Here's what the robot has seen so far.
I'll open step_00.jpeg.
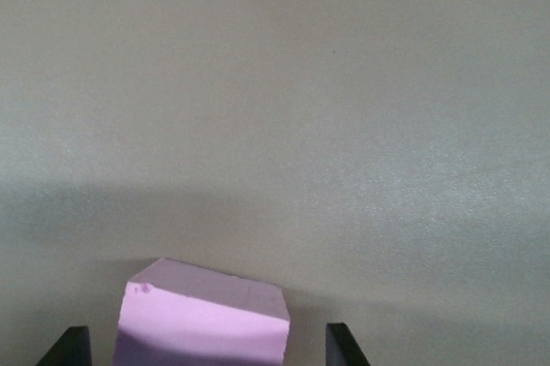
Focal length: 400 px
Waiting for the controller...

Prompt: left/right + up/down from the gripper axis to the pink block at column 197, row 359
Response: The offset is 3 mm to the left and 4 mm down.

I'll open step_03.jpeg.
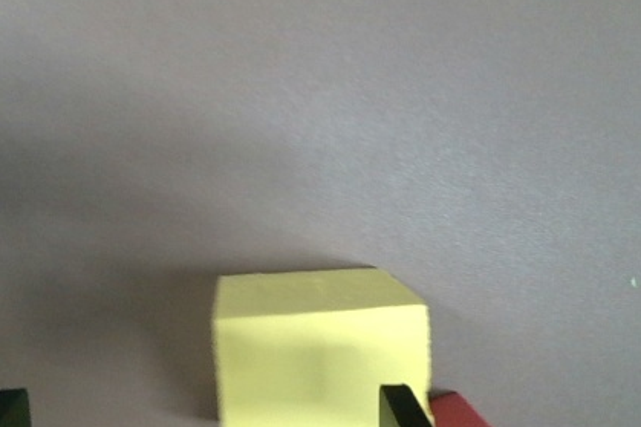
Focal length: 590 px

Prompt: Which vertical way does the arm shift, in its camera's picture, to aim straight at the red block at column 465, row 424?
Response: Down, toward the red block at column 465, row 424.

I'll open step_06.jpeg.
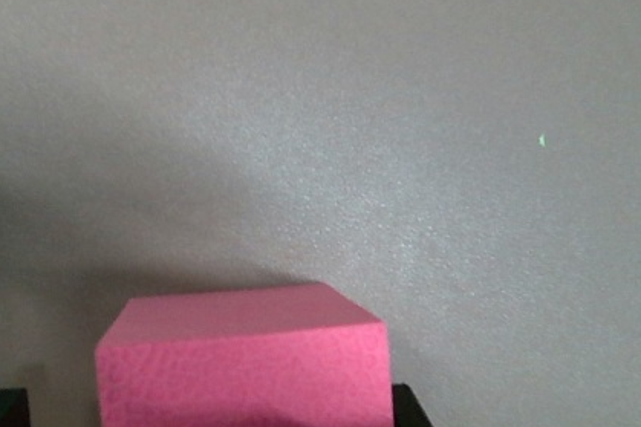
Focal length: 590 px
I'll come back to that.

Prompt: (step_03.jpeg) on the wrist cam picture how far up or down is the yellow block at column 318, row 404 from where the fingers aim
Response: Estimate: 7 mm down.

